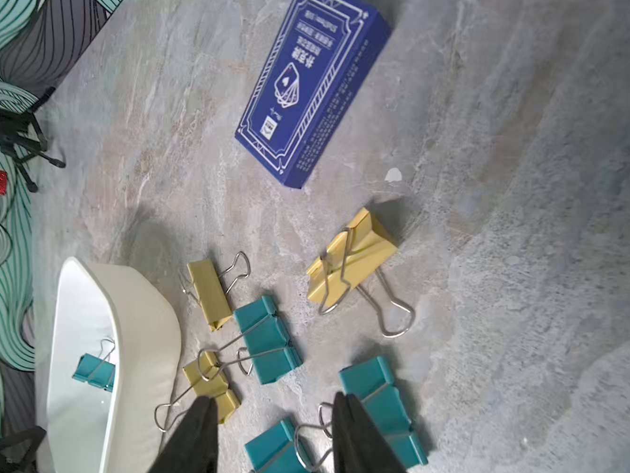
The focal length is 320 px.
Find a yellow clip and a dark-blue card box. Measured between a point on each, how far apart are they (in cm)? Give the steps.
Yellow clip: at (350, 253), depth: about 17.6 cm
Dark-blue card box: at (314, 91), depth: about 18.2 cm
Offset in the image plane: about 8.9 cm
Depth offset = 18.2 - 17.6 = 0.6 cm
Distance = sqrt(offset in the image plane^2 + depth offset^2) = sqrt(8.9^2 + 0.6^2) = 8.9 cm
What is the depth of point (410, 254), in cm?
16.1
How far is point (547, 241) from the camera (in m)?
0.128
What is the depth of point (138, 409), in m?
0.261
